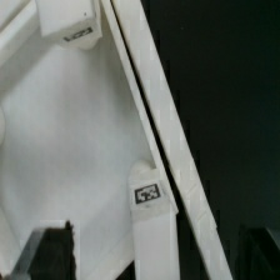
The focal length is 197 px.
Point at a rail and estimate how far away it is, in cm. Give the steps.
Location: (157, 100)
Edges: (163, 143), (184, 136)
Size in the image = √((184 − 163)² + (143 − 136)²) = 22 px
Physical size ≈ 2.1 cm
Distance from the camera = focal length × physical size / size in the image = 197 × 2.1 / 22 = 18.8 cm
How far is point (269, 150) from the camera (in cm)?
23.7
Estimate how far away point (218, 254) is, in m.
0.209
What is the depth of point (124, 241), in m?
0.216
